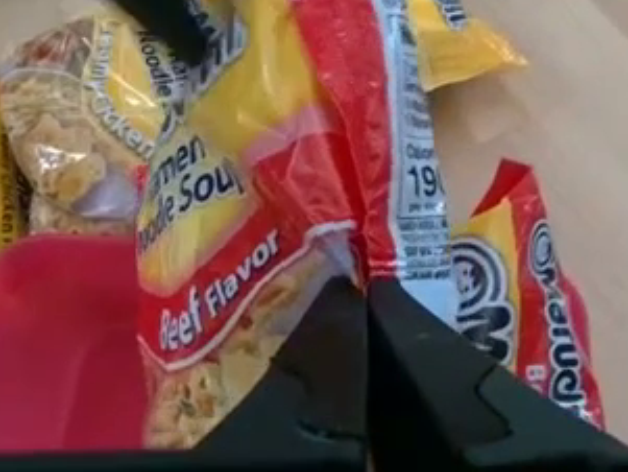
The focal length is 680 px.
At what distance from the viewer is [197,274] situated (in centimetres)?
13.0

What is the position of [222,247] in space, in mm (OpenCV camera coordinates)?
(-17, 2, 126)

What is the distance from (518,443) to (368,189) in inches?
2.20

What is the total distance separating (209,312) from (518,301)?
85 mm

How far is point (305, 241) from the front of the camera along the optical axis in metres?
0.110

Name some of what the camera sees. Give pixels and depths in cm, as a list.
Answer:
- crinkly red-and-yellow beef ramen packet [278,170]: 11.4 cm

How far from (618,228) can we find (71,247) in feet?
0.692

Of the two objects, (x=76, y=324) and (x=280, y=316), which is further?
(x=76, y=324)

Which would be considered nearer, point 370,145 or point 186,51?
point 370,145

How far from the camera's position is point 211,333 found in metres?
0.126

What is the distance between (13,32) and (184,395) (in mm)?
287

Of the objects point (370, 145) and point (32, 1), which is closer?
point (370, 145)

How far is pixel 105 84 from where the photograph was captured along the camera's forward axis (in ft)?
0.923

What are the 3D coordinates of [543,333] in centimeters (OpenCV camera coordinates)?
(5.8, 2.4, 17.4)

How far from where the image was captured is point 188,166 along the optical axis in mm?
136

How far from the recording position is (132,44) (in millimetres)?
293

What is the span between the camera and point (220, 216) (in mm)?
127

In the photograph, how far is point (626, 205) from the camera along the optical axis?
10.99 inches
